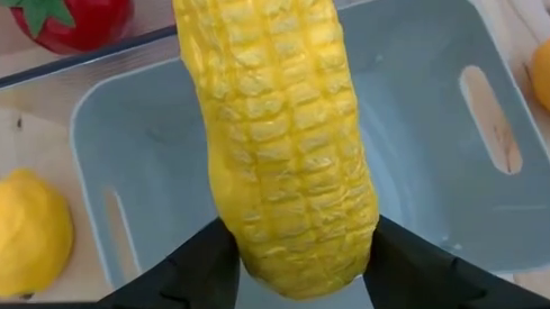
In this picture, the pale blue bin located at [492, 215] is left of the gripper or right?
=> Right.
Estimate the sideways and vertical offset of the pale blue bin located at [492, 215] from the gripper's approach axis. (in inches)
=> Right 4.3 in and down 1.4 in.
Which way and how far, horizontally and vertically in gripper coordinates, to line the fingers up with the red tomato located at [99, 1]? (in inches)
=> Left 3.9 in and up 2.8 in.
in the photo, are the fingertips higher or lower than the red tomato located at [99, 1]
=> Lower.
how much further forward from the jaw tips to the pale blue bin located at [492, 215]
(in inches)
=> 3.0 in.
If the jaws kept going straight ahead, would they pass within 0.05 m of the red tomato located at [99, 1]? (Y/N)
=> N.
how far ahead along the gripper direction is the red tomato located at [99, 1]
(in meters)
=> 0.117 m.
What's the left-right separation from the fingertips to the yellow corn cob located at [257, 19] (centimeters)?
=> Left 1.2 cm.
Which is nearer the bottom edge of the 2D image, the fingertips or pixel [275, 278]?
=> Pixel [275, 278].
